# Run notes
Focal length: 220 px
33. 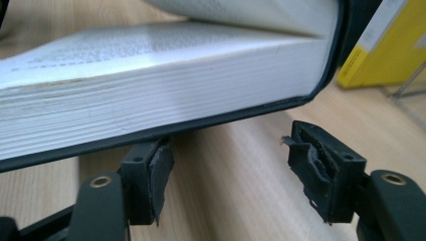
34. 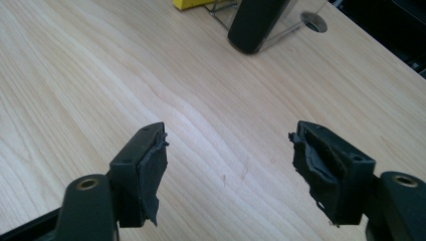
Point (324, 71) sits 11.5 inches from the camera.
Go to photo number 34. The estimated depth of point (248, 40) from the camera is 9.8 inches.
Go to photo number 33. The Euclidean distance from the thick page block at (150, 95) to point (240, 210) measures 3.8 inches.
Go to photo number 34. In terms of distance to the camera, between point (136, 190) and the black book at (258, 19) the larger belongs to the black book at (258, 19).
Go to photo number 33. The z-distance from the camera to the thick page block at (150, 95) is 3.0 inches.
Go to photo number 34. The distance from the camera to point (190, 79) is 8.9 inches.
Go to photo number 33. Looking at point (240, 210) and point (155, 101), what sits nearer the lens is point (155, 101).
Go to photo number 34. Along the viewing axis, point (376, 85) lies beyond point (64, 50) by 4.3 inches.
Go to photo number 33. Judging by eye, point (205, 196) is 5.6 inches from the camera.
